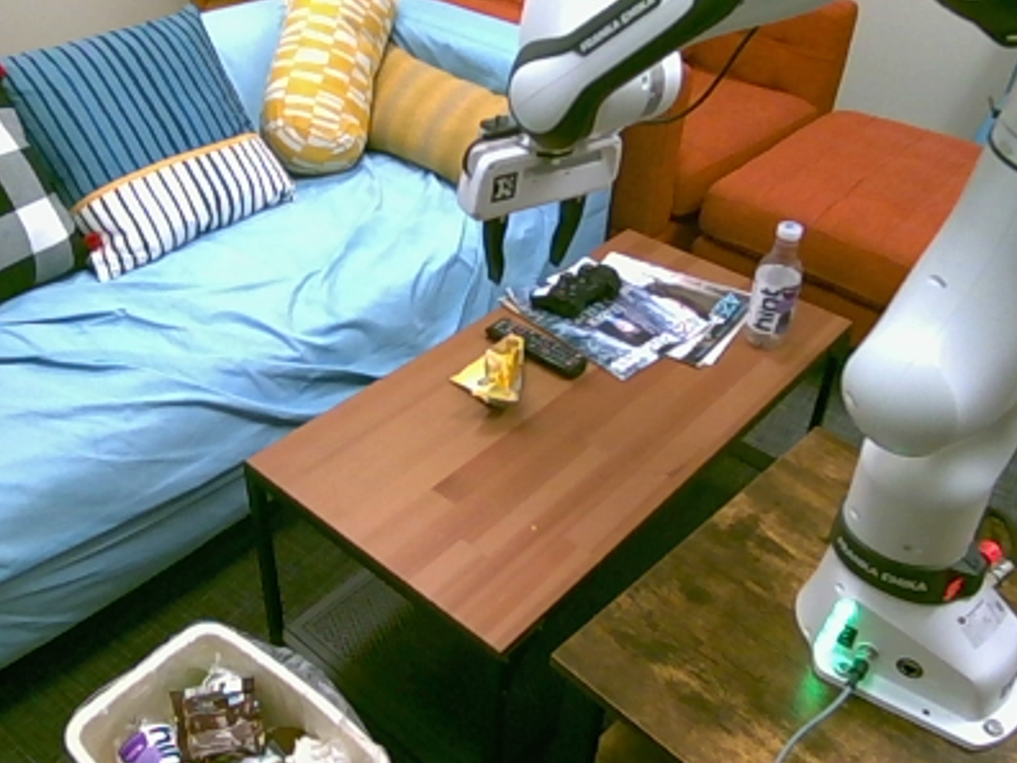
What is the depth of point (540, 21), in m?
0.97
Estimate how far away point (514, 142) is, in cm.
106.0
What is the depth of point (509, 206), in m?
1.08
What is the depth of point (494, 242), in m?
1.12
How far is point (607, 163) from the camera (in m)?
1.14
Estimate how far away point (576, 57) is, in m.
0.86
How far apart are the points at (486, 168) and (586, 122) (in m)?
0.17
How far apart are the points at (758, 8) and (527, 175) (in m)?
0.35
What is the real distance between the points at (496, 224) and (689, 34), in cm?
35.4
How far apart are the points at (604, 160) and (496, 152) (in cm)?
15.4
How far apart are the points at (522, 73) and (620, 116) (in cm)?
10.0
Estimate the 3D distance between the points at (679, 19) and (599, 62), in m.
0.08
